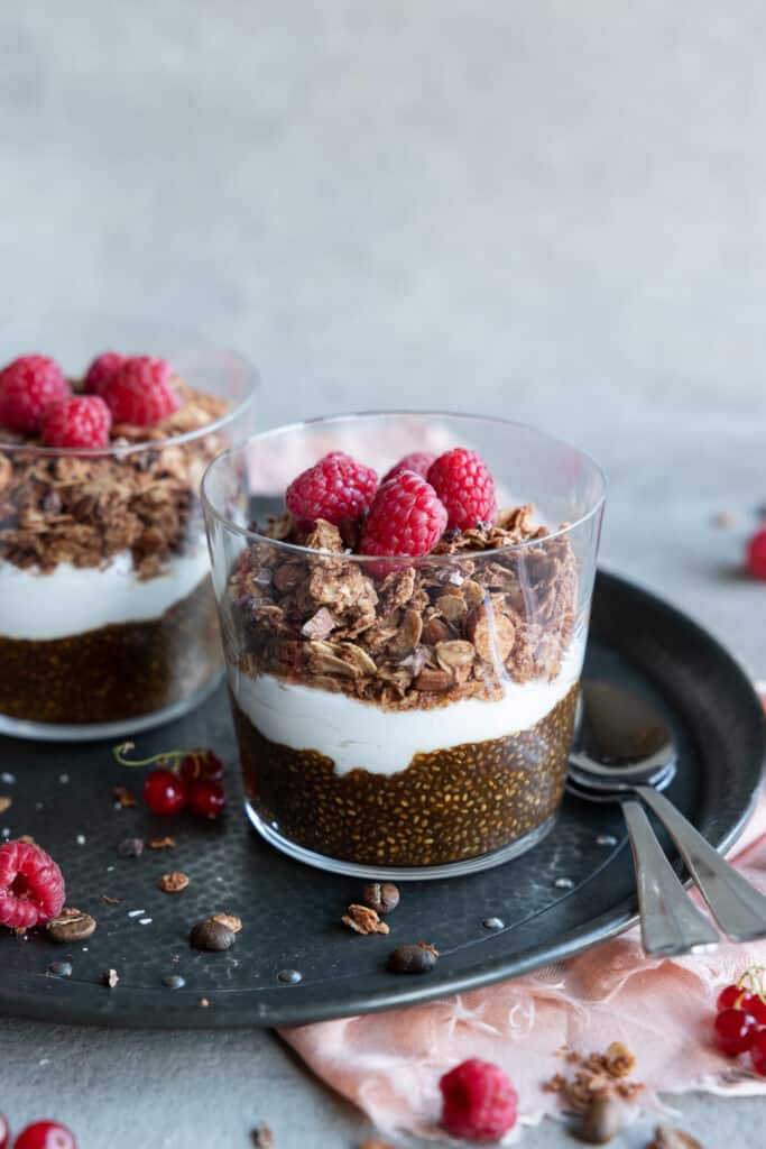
Operator: The raspberry at (x=332, y=489) from the glass dessert cup at (x=405, y=654), distance?
Robot: 4 centimetres
Operator: How much distance separates the camera from the glass base at (x=398, y=870)?
Robot: 44 centimetres
Operator: For this image, is the glass dessert cup at (x=405, y=654) less than 30 centimetres away from the camera? (Y/N)
Robot: N
Operator: Distance of the spot at (x=64, y=480) relative to the glass base at (x=398, y=870)?
Robot: 12 centimetres
Operator: which is deeper the spot at (x=393, y=612) or the spot at (x=64, y=480)
Robot: The spot at (x=64, y=480)
